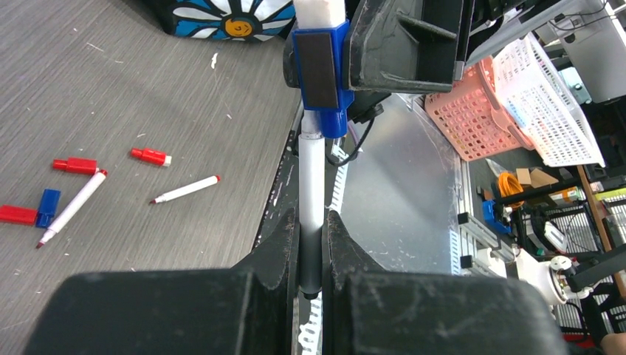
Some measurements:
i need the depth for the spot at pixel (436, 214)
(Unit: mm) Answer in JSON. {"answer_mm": 730}
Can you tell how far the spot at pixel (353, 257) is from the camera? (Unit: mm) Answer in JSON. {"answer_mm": 87}
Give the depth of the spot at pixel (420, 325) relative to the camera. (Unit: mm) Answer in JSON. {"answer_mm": 31}
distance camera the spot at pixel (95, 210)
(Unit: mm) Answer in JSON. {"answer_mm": 309}
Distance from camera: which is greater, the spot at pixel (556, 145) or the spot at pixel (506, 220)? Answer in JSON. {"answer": "spot at pixel (506, 220)"}
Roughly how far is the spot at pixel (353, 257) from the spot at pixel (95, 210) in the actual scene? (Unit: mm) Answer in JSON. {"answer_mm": 315}
